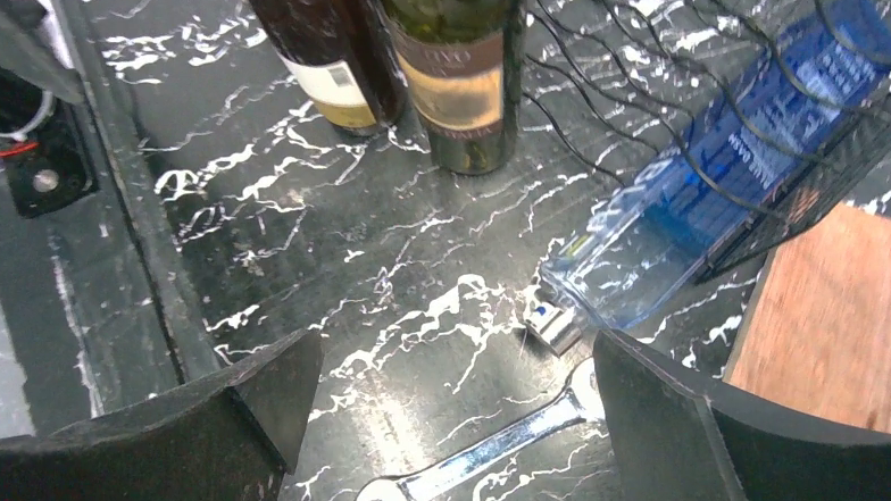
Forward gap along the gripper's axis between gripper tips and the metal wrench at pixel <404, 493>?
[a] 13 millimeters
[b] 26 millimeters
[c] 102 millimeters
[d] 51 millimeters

[b] 26 millimeters

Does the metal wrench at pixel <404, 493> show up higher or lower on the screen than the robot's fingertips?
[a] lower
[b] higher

[a] lower

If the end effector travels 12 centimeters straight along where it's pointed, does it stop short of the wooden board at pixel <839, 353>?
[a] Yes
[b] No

[b] No

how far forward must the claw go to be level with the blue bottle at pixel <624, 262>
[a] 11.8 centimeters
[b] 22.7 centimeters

[a] 11.8 centimeters

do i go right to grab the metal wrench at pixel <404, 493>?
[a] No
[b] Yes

[a] No

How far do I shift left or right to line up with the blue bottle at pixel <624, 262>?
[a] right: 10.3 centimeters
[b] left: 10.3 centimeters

[a] right: 10.3 centimeters

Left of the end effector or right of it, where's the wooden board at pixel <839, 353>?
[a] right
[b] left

[a] right

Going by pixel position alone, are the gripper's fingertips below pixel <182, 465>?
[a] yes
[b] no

[b] no

